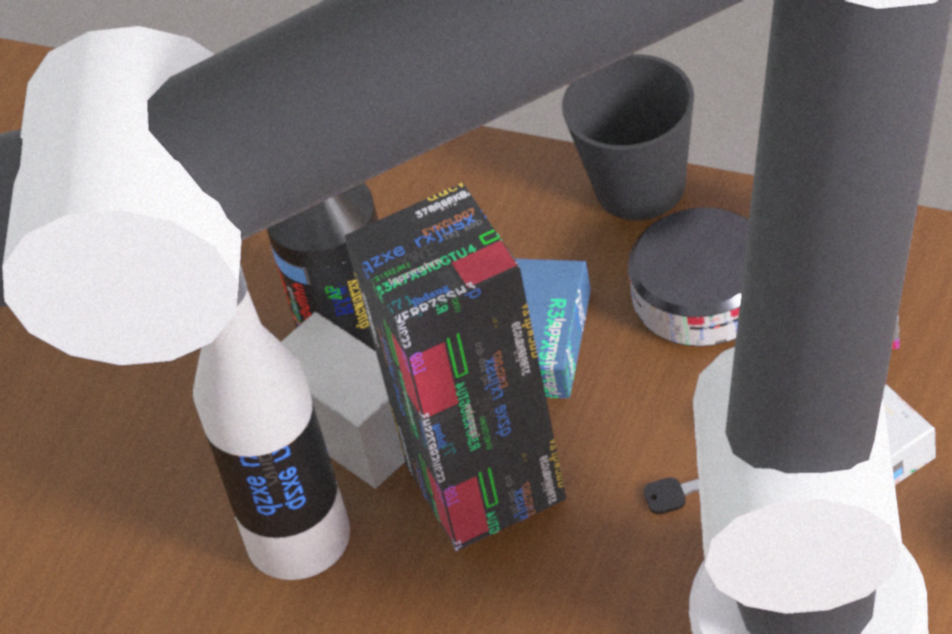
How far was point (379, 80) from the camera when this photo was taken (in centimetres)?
109.7

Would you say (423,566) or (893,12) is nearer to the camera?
(893,12)

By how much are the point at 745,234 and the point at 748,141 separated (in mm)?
1054

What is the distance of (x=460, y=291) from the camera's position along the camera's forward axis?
56.22 inches

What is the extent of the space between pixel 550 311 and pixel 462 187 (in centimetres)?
18.5

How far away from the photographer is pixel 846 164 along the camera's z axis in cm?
117.4

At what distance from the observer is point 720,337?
1633mm

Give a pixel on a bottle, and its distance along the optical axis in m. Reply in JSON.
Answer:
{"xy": [270, 448], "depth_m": 1.488}

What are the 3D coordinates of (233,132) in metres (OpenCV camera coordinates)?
(-0.096, -0.073, 1.110)

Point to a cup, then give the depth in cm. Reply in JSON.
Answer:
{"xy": [630, 117], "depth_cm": 172.7}

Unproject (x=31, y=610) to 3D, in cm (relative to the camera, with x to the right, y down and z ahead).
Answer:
(-25.2, 16.6, 158.9)

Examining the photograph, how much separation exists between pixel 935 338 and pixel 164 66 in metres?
0.63

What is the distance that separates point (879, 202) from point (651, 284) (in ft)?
1.46

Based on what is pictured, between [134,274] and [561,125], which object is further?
[561,125]

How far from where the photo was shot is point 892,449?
154.1 centimetres

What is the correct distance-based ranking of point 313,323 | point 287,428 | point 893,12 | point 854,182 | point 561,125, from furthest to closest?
point 561,125
point 313,323
point 287,428
point 854,182
point 893,12

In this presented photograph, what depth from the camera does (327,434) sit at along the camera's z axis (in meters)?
1.61

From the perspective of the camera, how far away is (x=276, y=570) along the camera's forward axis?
5.161 feet

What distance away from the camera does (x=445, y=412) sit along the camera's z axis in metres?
1.49
